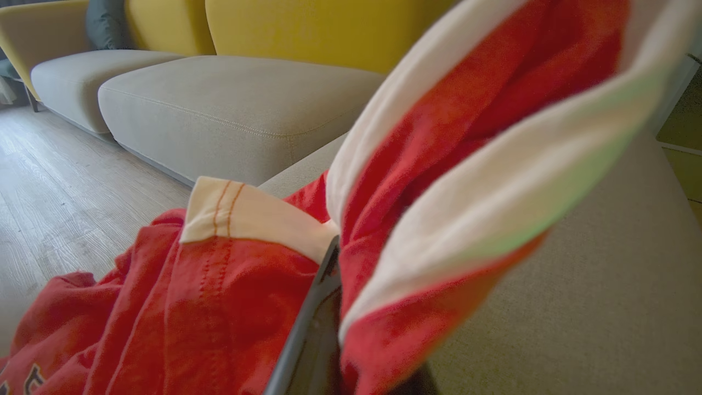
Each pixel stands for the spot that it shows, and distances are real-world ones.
What is the direct line distance between pixel <639, 237> and pixel <623, 302>? 8.8 cm
Camera-wise, pixel <639, 237> or pixel <625, 319>, which is closer? pixel <625, 319>
Is pixel <623, 302> further back in the scene than pixel <636, 362>? Write 1 for yes and 0 for no. 1
Find the real distance, not the image one, between pixel <636, 362> and pixel <625, 319>. 3.3 cm
